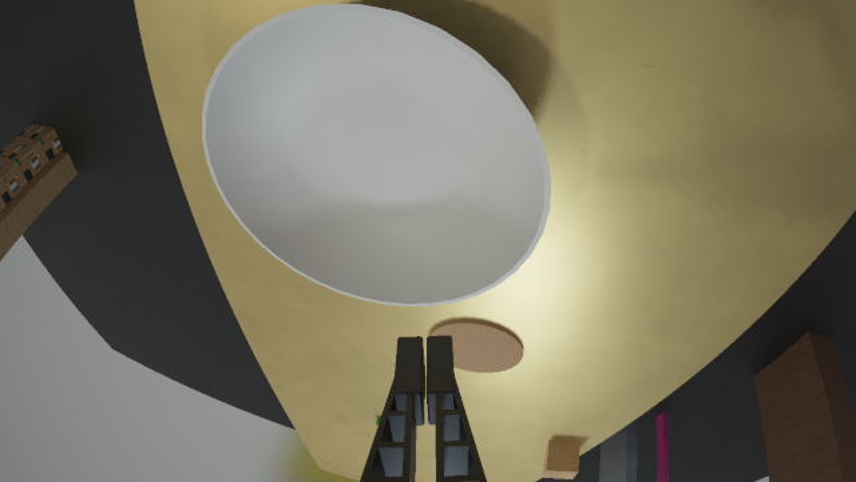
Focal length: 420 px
### Fingertips: closer than 31 centimeters to the bowl @ column 376, row 155? Write 1 for yes and 0 for no.
1

### Fingertips: closer than 30 centimeters to the coaster @ column 482, row 346? Write 1 for yes and 0 for no.
1

### Fingertips: closer than 6.1 centimeters to point column 547, row 68? Write 1 for yes and 0 for no.
0

